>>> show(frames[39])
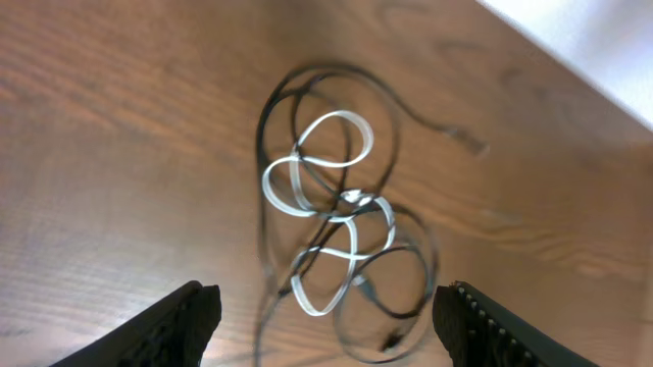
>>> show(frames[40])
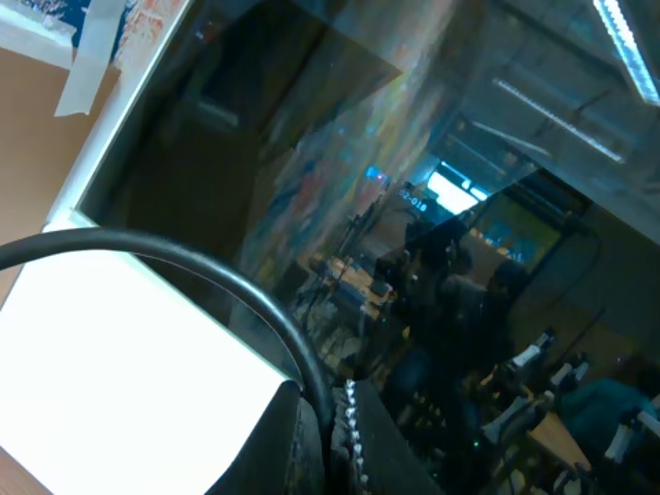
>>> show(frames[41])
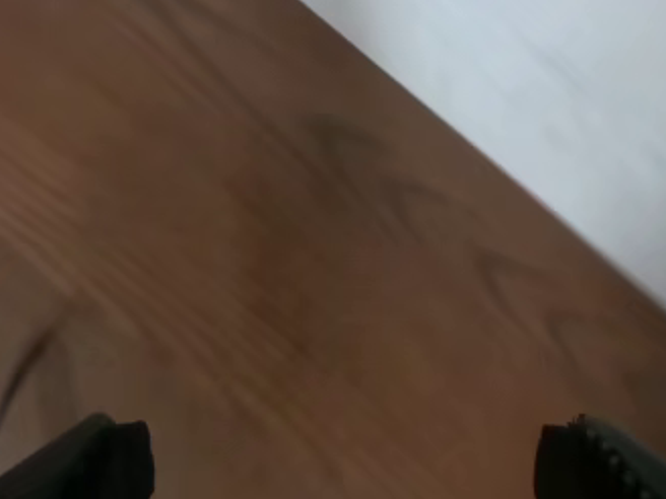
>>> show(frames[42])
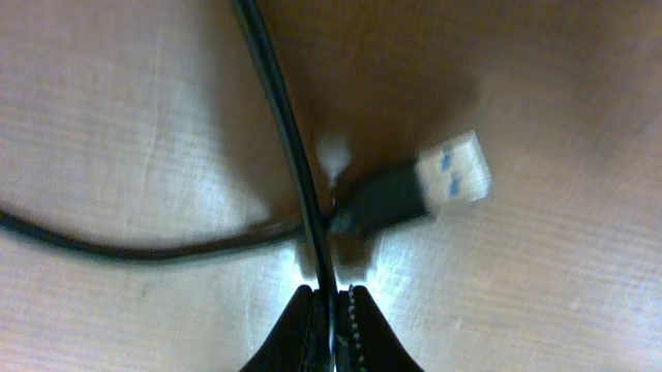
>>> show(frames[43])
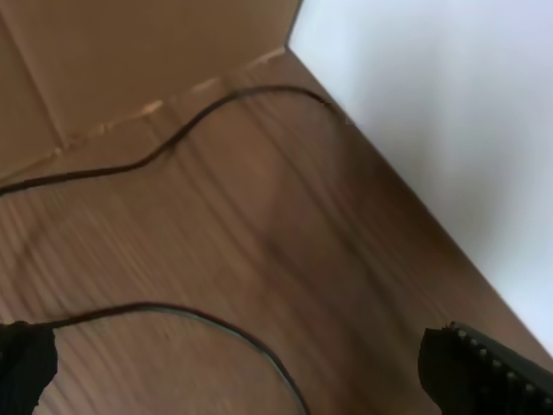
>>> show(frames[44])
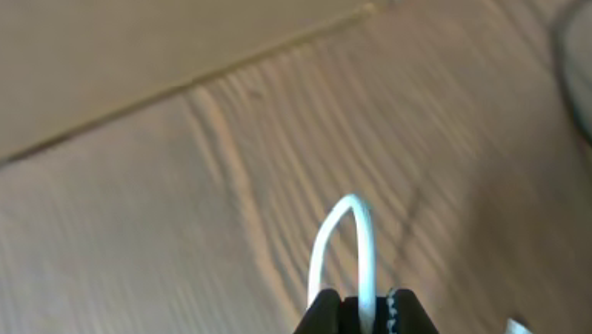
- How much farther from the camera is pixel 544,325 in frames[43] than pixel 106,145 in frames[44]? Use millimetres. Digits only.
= 70
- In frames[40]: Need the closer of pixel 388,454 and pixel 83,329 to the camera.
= pixel 388,454
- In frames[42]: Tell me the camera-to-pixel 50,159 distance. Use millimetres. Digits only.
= 84
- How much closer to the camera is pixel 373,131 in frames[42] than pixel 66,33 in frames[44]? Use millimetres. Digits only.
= 151
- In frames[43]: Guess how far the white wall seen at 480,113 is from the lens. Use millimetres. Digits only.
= 305
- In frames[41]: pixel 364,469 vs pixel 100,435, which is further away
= pixel 364,469
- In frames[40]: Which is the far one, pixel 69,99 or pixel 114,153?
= pixel 114,153
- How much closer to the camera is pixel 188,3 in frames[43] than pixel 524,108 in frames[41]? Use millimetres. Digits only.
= 317
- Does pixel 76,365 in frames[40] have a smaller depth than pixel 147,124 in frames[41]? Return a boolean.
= false
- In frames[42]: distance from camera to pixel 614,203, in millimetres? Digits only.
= 86
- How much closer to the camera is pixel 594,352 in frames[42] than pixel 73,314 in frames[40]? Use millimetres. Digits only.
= 554
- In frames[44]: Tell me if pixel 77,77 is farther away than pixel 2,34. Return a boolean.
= true
